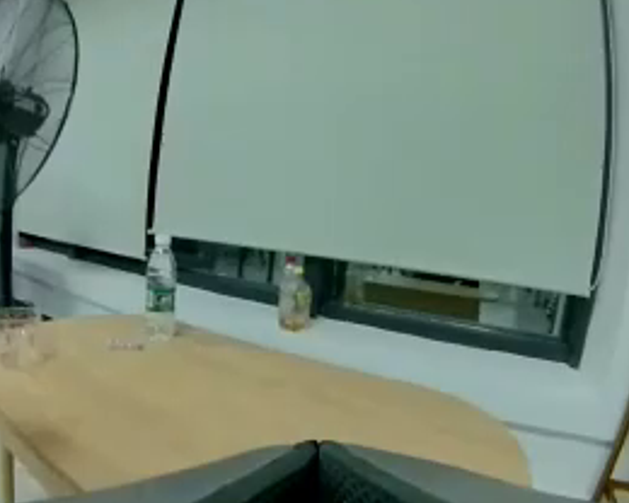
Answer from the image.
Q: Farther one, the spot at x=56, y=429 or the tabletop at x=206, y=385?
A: tabletop at x=206, y=385
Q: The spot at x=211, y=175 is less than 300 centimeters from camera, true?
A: Yes
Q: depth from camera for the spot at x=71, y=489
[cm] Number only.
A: 29.7
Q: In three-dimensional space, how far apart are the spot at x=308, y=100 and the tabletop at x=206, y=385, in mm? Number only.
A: 1042
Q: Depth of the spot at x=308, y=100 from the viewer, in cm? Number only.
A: 126.0
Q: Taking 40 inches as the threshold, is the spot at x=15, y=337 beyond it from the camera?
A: No
